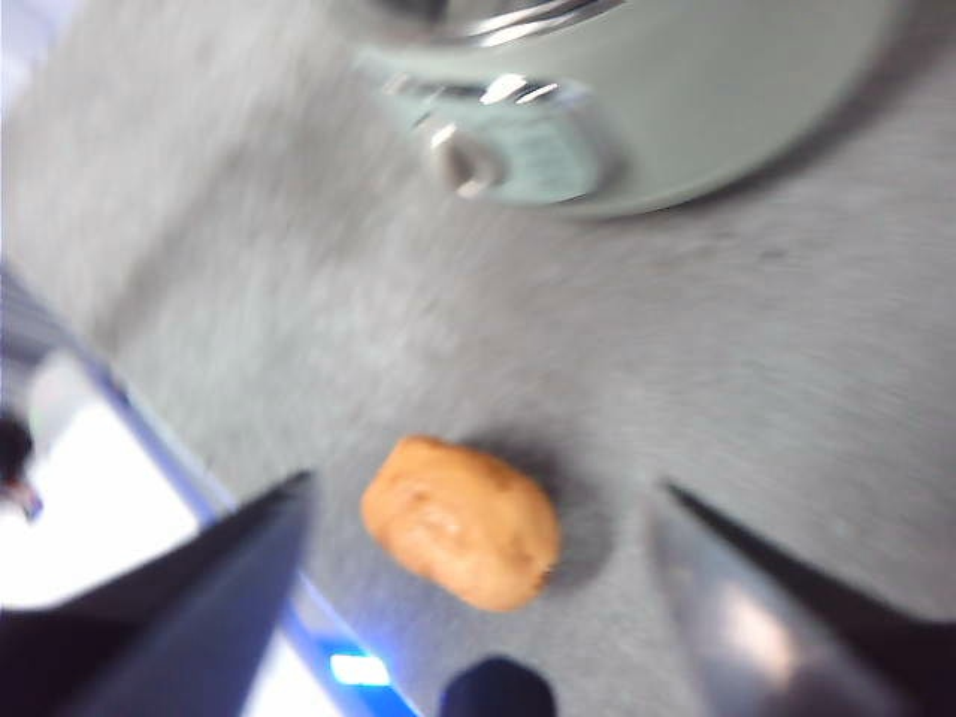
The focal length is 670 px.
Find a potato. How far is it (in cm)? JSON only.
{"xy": [462, 522], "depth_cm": 26.8}
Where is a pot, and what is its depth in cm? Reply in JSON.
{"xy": [659, 106], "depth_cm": 24.4}
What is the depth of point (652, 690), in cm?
26.2
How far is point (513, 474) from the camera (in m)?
0.280
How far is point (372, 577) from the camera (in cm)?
33.3
